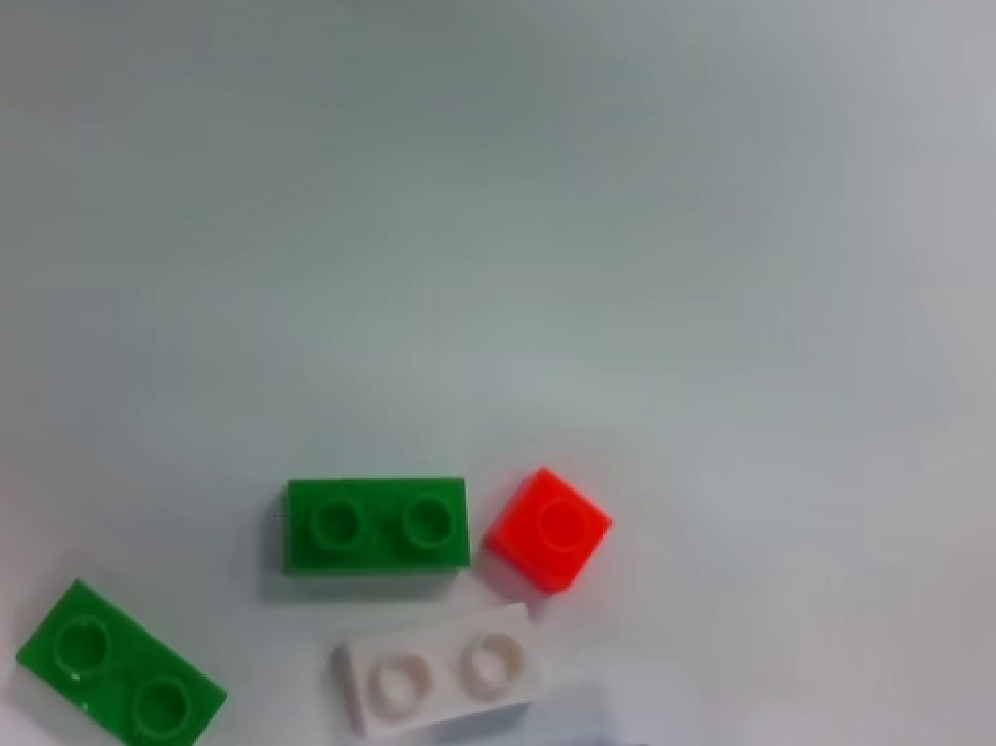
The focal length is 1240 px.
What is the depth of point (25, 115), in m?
0.24
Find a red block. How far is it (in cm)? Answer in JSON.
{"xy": [549, 530], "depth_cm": 21.7}
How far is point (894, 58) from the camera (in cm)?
26.6
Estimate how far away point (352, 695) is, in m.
0.21
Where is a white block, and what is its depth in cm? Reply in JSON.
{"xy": [420, 675], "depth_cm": 20.4}
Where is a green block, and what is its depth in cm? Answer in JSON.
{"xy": [88, 653], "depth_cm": 19.9}
